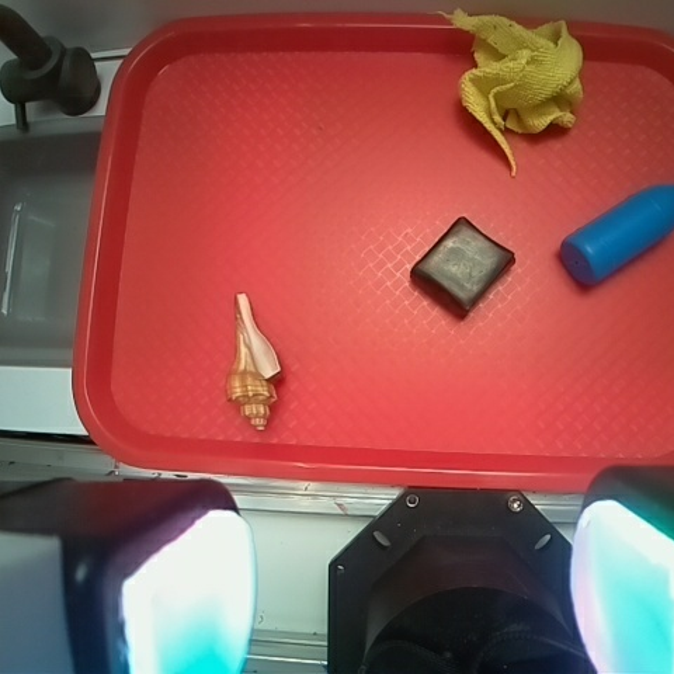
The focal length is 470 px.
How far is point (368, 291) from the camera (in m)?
0.298
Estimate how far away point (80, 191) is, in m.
0.313
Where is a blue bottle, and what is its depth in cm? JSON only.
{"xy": [594, 252], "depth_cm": 26.9}
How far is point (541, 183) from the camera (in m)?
0.302
